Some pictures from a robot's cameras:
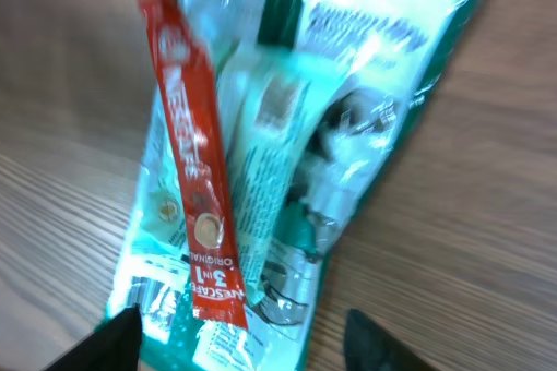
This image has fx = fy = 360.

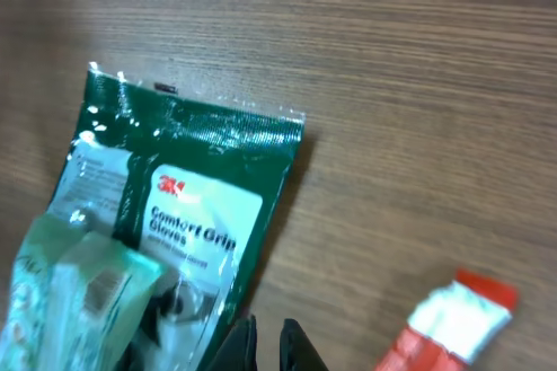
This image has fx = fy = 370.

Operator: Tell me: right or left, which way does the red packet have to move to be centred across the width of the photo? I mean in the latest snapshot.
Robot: Left
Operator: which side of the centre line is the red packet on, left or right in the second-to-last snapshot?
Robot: Left
